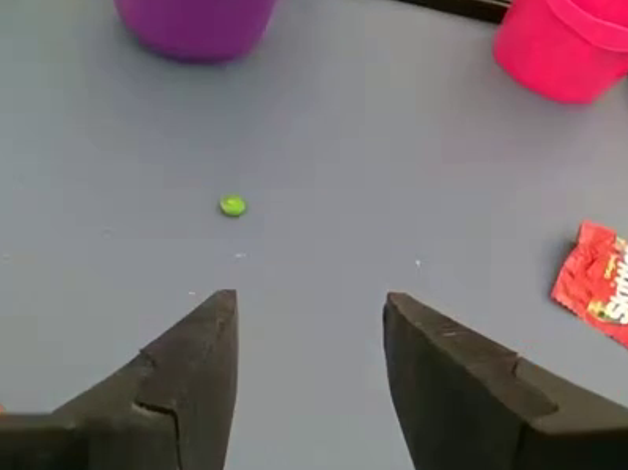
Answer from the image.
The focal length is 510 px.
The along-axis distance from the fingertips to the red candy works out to 19.2 centimeters.
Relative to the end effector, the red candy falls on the right.
